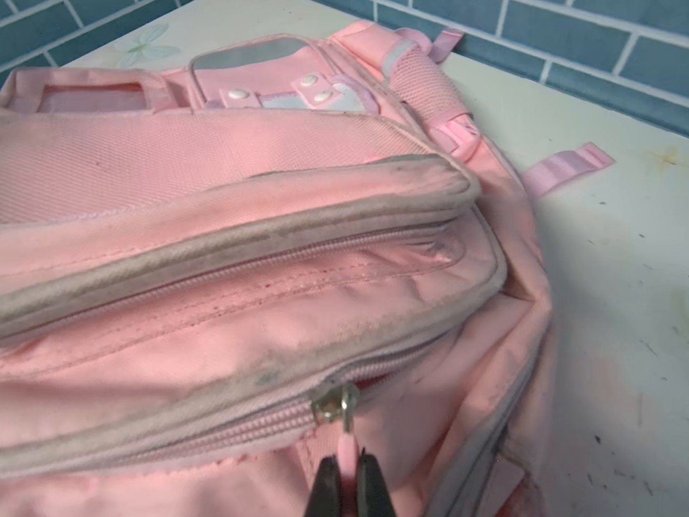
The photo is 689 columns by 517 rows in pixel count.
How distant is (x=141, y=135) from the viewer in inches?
9.65

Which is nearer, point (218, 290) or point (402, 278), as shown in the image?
point (218, 290)

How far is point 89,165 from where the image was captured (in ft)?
0.740

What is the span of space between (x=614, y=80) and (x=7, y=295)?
47.0 cm

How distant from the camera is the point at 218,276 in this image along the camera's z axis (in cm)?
12.2

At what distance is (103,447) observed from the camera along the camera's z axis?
0.098m

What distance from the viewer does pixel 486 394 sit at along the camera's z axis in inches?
6.26

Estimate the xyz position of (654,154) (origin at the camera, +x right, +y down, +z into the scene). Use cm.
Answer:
(25.9, -8.1, 29.8)

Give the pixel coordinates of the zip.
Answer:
(215, 426)

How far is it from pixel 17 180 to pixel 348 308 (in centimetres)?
21.2

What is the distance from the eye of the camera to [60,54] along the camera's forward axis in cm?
54.2

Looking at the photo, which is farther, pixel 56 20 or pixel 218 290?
pixel 56 20

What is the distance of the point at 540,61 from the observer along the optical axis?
1.270ft

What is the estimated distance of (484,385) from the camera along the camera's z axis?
6.37 inches

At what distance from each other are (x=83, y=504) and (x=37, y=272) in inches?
2.84

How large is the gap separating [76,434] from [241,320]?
2.13 inches

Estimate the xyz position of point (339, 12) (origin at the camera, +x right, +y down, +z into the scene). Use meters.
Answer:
(-0.007, -0.320, 0.505)

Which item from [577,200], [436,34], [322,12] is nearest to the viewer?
[577,200]
